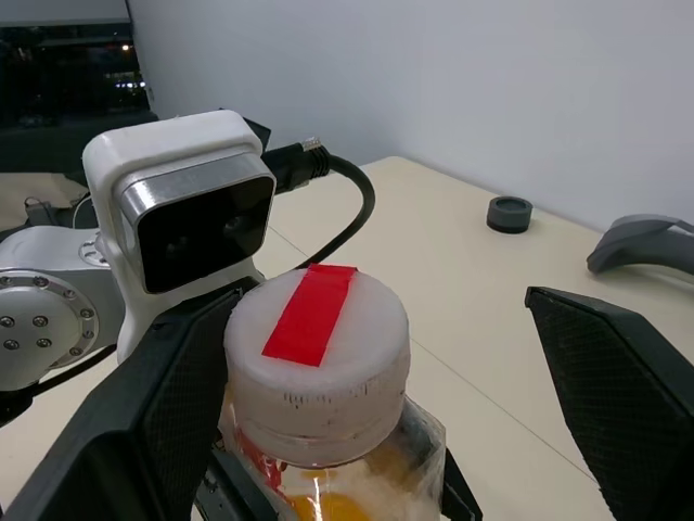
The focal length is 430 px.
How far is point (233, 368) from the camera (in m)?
0.084
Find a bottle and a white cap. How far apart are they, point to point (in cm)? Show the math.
Bottle: at (329, 434), depth ≈ 8.3 cm
White cap: at (309, 417), depth ≈ 8.1 cm
Gap in the image plane ≈ 0.6 cm
Depth gap = 8.3 - 8.1 = 0.2 cm
Total distance = √(gap in the image plane² + depth gap²) = √(0.6² + 0.2²) = 0.6 cm
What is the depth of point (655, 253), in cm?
47.3
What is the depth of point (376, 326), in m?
0.089
